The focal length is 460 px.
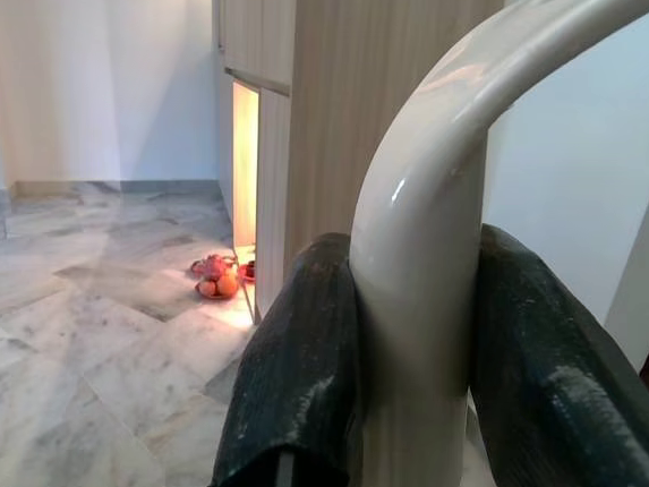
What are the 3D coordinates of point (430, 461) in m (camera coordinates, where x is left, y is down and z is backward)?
(-0.020, 0.041, -0.084)

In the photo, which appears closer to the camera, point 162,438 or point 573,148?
point 573,148

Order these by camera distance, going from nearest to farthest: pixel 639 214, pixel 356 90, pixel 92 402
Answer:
pixel 639 214
pixel 356 90
pixel 92 402

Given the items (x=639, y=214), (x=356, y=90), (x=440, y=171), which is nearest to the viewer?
(x=440, y=171)

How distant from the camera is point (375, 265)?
69 mm

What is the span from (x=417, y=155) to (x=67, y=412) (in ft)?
4.21

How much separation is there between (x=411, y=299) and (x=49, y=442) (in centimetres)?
121.7

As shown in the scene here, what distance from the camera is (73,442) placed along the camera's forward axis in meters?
1.03

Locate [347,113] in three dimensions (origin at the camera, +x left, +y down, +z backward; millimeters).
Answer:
(-47, -269, -949)

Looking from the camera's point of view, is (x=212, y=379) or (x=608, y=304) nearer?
(x=608, y=304)

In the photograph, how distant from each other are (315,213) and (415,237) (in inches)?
37.53

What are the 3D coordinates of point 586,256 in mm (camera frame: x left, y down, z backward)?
(-501, 25, -860)

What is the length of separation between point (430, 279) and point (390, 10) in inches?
37.50

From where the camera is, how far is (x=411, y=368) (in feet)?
0.24

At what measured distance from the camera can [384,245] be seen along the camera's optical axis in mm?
67

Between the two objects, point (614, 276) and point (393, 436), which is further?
point (614, 276)

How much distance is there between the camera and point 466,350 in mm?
74

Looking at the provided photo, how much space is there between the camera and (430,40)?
93.8 centimetres

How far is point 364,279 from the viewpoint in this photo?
2.80 inches

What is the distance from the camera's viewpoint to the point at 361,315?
0.07 meters

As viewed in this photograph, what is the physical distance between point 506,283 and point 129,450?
3.758ft

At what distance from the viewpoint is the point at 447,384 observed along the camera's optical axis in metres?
0.08

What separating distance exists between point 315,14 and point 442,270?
2.983 feet
